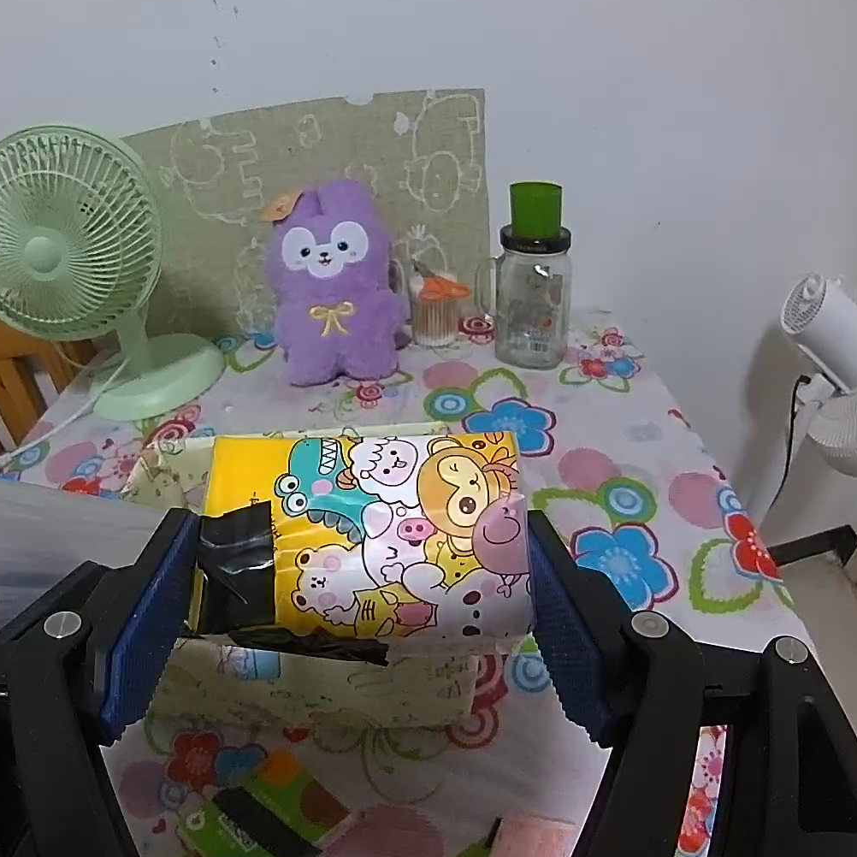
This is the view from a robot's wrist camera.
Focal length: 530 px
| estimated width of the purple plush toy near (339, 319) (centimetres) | 12.1 |
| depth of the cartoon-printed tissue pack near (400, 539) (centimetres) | 10.7 |
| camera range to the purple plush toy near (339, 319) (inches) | 20.7 |
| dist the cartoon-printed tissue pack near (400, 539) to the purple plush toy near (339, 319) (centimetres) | 43.0 |
